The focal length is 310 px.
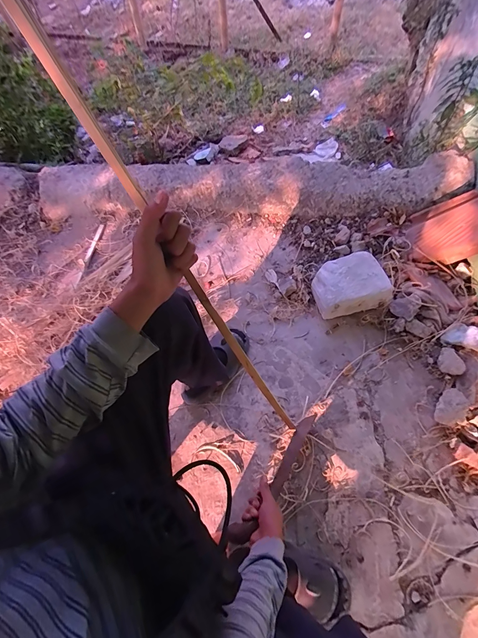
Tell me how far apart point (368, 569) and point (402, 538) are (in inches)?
4.50

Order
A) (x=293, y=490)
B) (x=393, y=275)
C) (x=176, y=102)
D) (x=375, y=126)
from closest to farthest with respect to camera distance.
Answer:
(x=293, y=490)
(x=393, y=275)
(x=176, y=102)
(x=375, y=126)

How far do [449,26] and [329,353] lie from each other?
2.030 metres

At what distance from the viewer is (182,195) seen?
53.61 inches

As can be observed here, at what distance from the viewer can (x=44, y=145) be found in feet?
6.730

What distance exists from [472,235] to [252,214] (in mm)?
792

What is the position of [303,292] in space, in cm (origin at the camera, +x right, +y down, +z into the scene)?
(23.5, -9.3, 113.6)

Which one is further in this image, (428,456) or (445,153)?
(445,153)

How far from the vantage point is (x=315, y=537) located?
75.7 centimetres

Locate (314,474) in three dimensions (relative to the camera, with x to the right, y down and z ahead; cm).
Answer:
(20.7, 42.7, 82.8)

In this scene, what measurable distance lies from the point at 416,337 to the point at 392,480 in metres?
0.464

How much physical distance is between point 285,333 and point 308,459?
416 mm

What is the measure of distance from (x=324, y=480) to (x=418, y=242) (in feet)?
2.990

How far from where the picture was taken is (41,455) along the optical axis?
0.383m

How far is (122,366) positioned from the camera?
41.1 centimetres

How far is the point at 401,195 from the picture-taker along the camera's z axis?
1.271 meters

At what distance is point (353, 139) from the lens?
2210 millimetres

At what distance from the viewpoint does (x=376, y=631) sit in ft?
2.152

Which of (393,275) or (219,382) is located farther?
(393,275)

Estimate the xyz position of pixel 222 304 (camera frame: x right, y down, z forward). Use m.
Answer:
(-0.060, -0.052, 1.114)

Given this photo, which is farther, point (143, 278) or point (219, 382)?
point (219, 382)

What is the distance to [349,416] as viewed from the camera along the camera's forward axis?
0.914 metres

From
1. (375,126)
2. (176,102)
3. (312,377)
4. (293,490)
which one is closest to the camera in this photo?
(293,490)
